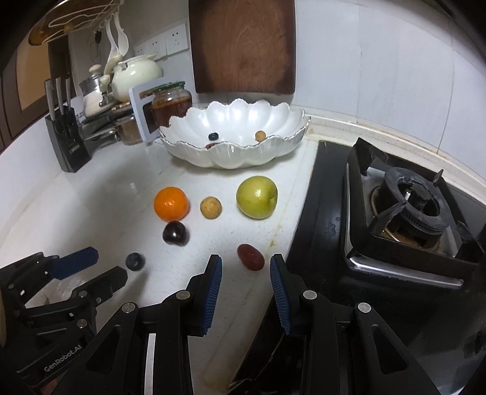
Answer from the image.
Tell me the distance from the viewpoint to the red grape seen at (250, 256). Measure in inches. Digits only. 6.8
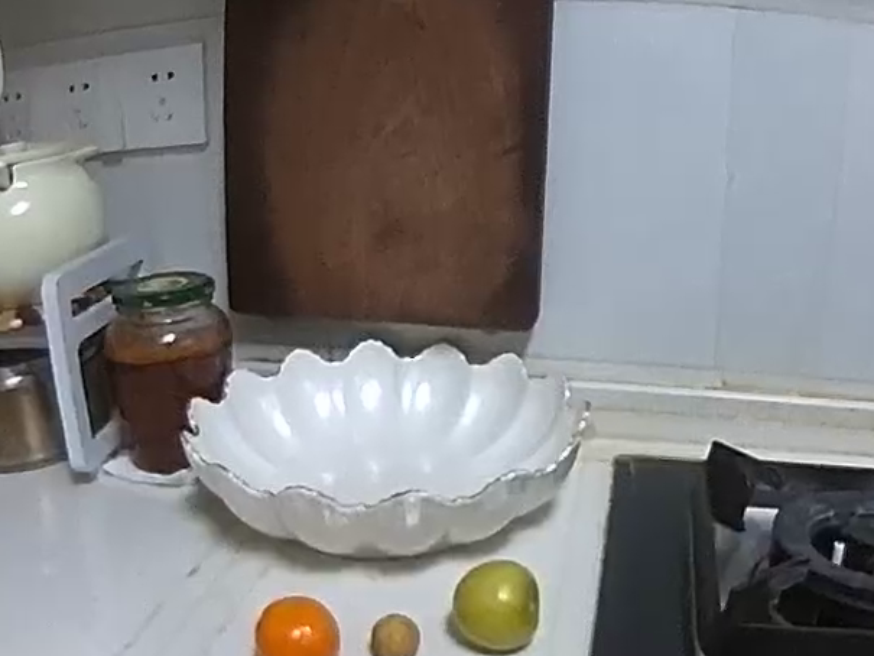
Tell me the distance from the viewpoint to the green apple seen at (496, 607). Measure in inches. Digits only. 18.1
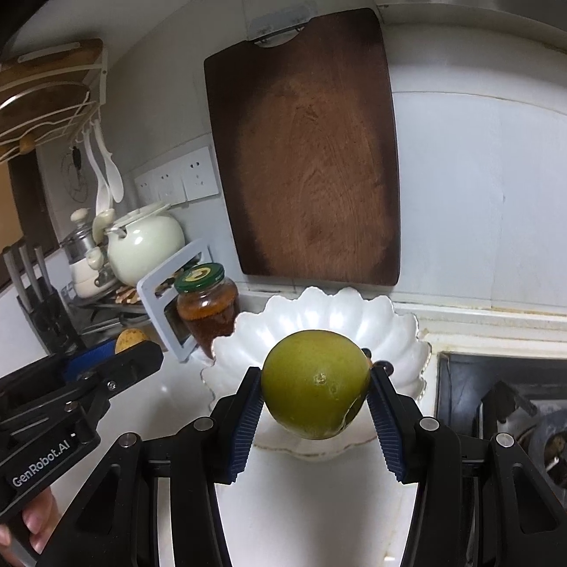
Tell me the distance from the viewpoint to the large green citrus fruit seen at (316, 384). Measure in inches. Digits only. 3.8
